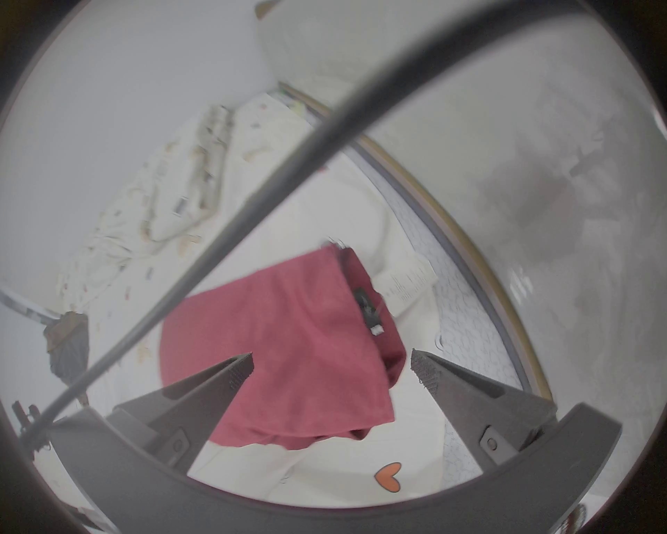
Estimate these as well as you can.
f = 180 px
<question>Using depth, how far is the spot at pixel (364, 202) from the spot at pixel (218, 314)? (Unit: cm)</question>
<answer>The distance is about 26.3 cm.</answer>
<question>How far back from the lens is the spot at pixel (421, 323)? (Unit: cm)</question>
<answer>About 20.4 cm from the camera.</answer>
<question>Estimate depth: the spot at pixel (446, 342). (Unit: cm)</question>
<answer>19.2 cm or so.</answer>
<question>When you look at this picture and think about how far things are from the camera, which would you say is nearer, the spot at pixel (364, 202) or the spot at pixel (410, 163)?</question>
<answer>It looks like the spot at pixel (410, 163) is nearer.</answer>
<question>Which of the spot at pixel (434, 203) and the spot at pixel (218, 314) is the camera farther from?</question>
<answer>That's the spot at pixel (434, 203).</answer>
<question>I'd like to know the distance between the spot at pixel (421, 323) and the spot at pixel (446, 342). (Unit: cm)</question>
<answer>Best guess: 4.2 cm.</answer>
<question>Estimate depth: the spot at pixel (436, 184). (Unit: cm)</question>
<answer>The spot at pixel (436, 184) sits about 20.0 cm away.</answer>
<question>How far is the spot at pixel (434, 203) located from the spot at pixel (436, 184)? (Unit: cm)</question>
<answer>Roughly 2.8 cm.</answer>
